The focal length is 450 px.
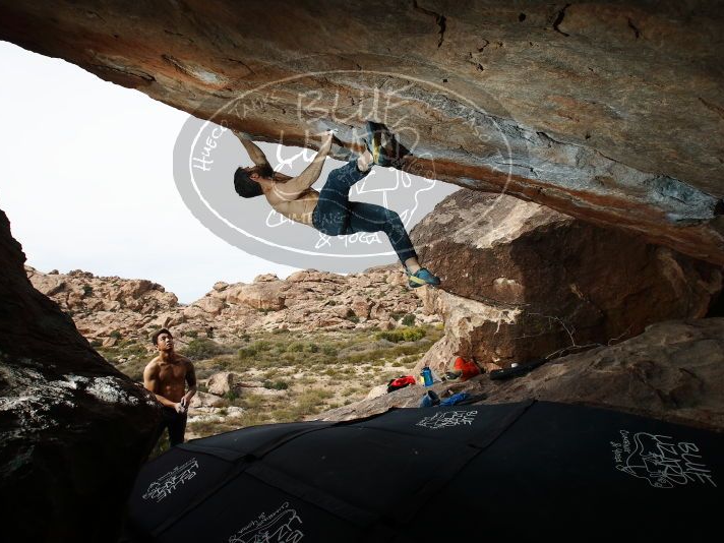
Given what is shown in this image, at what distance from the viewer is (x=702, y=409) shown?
170 inches

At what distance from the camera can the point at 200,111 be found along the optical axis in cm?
488

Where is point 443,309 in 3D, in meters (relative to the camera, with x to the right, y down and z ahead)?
(1.74, 0.82, 9.57)

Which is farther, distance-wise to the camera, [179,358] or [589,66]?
[179,358]

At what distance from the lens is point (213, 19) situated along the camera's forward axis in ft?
10.0

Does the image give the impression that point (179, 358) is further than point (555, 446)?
Yes

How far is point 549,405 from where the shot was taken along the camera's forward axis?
14.4 feet

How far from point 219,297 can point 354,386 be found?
96.8ft

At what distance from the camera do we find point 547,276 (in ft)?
26.1

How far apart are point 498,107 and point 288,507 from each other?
3.56 meters

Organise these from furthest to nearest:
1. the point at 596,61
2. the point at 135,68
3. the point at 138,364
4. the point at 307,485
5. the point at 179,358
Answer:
the point at 138,364 > the point at 179,358 > the point at 135,68 > the point at 307,485 > the point at 596,61

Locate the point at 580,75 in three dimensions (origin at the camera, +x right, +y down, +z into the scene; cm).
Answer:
(143, -128, 295)

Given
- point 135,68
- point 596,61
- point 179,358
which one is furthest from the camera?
point 179,358

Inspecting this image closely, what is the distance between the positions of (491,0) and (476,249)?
6370 millimetres

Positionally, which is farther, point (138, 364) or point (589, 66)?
point (138, 364)

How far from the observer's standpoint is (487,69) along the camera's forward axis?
309 centimetres

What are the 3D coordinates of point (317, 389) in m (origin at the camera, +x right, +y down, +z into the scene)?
(-1.57, 4.17, 15.65)

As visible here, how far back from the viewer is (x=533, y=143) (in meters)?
4.34

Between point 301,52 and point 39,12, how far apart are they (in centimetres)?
206

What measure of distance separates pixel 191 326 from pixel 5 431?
3402cm

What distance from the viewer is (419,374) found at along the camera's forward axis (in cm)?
1160

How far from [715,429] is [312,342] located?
24153mm

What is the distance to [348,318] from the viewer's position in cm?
3377
